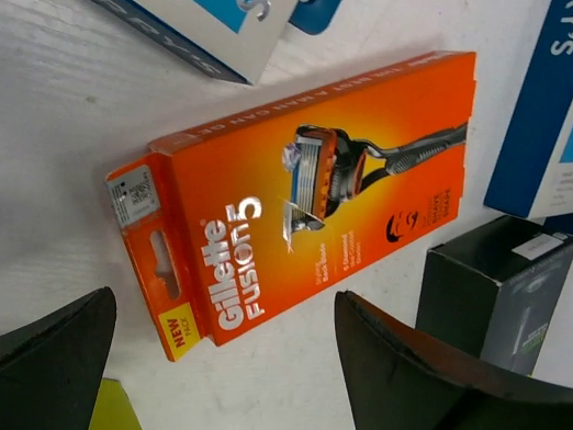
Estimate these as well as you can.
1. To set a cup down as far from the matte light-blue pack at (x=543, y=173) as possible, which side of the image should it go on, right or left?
left
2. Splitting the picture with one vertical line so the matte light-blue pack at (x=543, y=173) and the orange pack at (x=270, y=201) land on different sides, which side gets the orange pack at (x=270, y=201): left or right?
left
